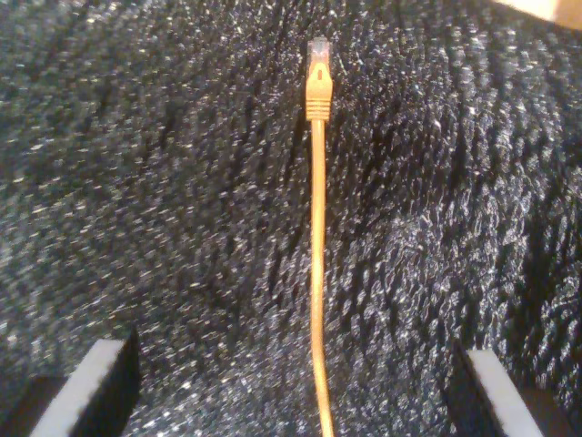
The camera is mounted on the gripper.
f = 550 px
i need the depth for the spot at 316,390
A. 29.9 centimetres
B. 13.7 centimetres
A
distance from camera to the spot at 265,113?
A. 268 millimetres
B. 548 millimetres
A
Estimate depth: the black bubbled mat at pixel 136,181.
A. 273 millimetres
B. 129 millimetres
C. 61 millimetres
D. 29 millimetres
A
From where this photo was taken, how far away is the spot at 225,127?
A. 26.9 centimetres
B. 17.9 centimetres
A
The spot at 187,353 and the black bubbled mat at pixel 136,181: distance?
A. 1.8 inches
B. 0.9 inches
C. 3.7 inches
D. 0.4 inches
C
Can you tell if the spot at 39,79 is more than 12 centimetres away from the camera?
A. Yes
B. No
A
